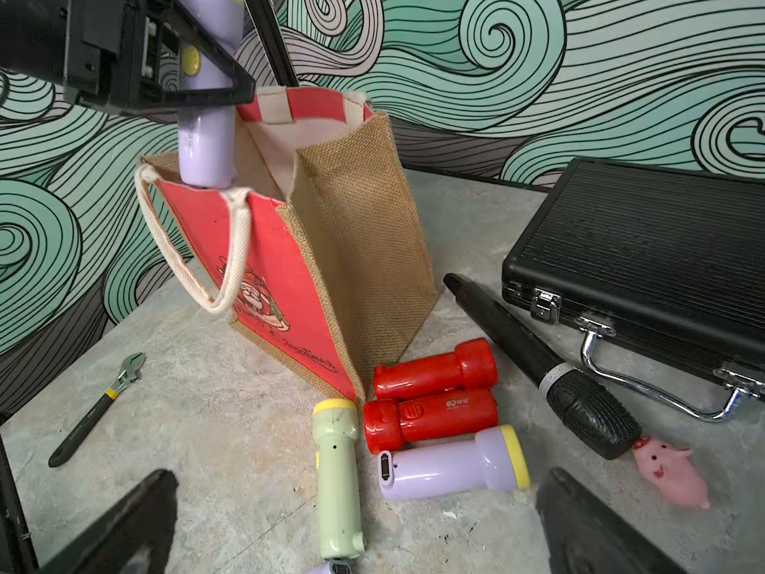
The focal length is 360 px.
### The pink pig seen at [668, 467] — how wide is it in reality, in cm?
3.1 centimetres

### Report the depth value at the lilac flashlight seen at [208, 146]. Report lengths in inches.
10.4 inches

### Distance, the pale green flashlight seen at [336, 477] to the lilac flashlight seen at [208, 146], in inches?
11.1 inches

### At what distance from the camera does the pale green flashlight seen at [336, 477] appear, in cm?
33.1 centimetres

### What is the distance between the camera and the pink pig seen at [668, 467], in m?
0.268 metres

